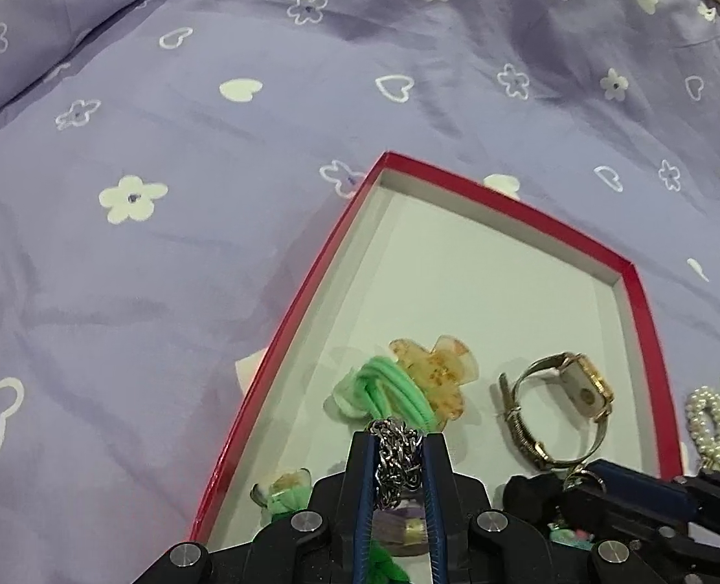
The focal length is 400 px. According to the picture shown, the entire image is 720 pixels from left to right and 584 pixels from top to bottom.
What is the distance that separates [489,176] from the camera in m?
0.33

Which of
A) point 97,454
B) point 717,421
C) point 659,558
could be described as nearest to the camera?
point 659,558

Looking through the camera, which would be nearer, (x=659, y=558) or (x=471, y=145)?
(x=659, y=558)

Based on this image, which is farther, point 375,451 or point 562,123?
point 562,123

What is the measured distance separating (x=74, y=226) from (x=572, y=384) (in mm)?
296

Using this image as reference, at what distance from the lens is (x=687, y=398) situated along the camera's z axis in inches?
8.42

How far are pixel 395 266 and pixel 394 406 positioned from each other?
0.328 feet

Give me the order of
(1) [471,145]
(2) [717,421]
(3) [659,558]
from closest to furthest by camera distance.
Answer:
(3) [659,558] → (2) [717,421] → (1) [471,145]

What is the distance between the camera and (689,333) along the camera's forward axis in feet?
0.86

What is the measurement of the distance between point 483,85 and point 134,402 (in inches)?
15.89

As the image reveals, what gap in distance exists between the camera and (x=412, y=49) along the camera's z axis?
1.171ft

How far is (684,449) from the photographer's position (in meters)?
0.18

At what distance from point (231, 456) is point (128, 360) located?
0.07 meters

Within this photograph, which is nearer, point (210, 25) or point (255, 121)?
point (255, 121)

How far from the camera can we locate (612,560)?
5.1cm

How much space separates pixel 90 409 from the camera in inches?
5.16

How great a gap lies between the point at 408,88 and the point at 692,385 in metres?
0.36

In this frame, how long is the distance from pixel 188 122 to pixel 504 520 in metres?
0.31

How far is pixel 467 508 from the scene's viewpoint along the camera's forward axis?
7.7cm

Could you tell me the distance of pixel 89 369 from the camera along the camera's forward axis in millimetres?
144

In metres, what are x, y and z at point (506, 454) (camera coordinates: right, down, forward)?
(0.067, 0.074, 0.164)

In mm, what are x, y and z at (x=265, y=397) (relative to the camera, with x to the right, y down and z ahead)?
(-37, 39, 146)

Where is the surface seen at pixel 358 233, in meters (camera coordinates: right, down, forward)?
(-0.001, -0.036, 0.240)
